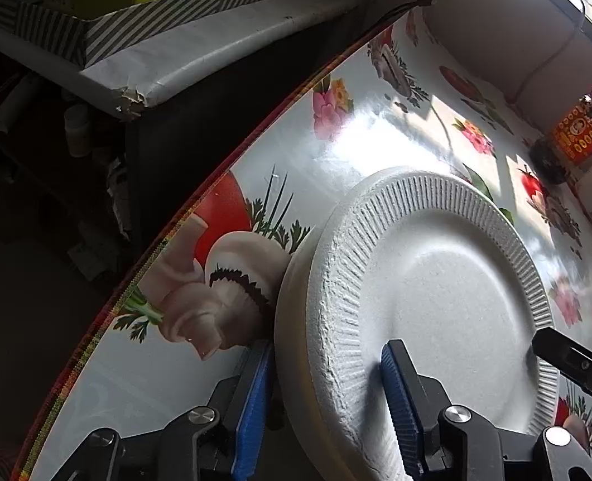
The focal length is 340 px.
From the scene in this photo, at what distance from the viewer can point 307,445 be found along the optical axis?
10.4 centimetres

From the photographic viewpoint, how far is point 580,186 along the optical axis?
37.2 centimetres

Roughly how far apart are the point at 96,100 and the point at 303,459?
0.762 ft

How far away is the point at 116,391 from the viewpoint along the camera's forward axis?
99mm

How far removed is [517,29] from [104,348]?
0.642 meters

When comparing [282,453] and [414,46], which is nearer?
[282,453]

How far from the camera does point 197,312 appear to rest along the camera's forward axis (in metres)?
0.126

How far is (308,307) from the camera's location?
0.364 ft

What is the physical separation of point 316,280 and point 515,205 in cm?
24.4

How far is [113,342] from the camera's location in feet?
0.337

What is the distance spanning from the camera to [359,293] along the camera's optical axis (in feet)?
0.412

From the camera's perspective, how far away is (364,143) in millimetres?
218

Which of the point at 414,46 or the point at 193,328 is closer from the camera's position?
the point at 193,328

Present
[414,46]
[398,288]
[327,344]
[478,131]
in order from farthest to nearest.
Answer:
1. [414,46]
2. [478,131]
3. [398,288]
4. [327,344]

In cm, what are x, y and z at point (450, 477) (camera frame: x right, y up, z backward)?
(3.5, -5.4, -5.9)

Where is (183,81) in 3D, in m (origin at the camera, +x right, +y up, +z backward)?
(-0.081, 0.112, -0.215)

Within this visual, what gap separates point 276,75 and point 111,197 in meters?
0.274

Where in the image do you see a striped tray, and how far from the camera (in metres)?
[116,28], 0.177 metres

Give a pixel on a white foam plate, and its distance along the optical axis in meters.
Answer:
(439, 301), 0.150 meters
